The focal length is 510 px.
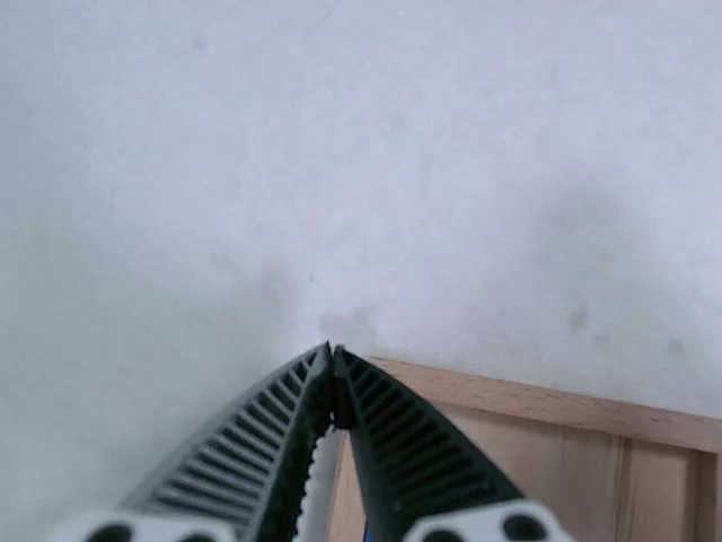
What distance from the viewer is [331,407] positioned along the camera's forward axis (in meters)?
0.118

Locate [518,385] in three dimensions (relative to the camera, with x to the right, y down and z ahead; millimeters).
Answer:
(49, 35, 149)

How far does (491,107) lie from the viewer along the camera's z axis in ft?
0.534

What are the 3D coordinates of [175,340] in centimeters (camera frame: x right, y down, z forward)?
(-4.9, 2.1, 14.6)

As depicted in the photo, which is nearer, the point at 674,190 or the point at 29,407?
the point at 29,407

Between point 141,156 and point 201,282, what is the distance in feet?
0.135

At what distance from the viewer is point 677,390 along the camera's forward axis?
0.520 ft

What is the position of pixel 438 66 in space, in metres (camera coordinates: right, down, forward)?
(0.028, -0.063, 0.163)

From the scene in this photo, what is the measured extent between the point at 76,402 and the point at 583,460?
14.5 centimetres

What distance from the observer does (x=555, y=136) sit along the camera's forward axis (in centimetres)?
16.4

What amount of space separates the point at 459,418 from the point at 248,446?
7.6 centimetres

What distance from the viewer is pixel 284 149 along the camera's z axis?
0.155m

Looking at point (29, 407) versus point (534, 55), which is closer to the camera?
point (29, 407)

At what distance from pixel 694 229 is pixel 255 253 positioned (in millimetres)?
139

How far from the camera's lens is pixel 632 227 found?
16.3 centimetres

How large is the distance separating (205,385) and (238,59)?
9.8 centimetres

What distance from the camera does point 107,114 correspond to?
0.151 metres

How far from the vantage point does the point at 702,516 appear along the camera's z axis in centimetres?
15.2

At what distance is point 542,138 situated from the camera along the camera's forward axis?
0.164 meters

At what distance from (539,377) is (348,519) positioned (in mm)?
68
